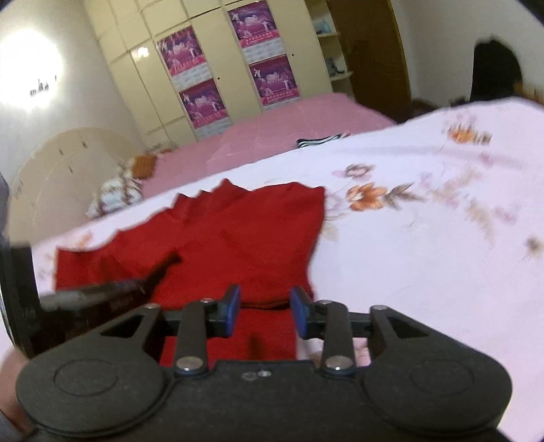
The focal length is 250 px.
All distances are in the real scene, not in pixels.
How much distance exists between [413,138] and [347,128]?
0.834 m

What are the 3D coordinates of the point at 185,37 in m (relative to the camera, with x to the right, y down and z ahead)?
(-0.757, -1.798, 1.723)

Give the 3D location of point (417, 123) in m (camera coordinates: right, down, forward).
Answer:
(0.280, -0.202, 0.377)

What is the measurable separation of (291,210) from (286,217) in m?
0.013

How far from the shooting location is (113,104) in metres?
1.858

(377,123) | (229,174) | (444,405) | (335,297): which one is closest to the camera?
(444,405)

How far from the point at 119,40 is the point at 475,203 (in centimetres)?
287.8

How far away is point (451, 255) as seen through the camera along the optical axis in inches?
7.02

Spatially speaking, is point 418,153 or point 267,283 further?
point 418,153

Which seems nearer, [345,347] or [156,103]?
[345,347]

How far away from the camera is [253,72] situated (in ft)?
6.614

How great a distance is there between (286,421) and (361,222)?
24.2 cm

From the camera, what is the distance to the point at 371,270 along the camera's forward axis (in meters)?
0.206

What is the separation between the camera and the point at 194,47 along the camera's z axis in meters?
1.803

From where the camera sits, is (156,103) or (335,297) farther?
(156,103)

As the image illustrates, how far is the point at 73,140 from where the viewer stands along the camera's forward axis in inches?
51.96

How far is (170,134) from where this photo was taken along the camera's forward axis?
2354 mm

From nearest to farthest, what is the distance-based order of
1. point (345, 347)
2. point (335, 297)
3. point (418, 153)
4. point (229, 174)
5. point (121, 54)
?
1. point (345, 347)
2. point (335, 297)
3. point (418, 153)
4. point (229, 174)
5. point (121, 54)

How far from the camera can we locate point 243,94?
2155 mm

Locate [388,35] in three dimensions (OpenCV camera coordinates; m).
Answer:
(1.320, -2.136, 1.863)

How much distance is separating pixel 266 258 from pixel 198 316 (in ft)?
0.503

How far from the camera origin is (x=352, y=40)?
195.5 centimetres

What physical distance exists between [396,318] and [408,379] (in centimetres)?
3.6
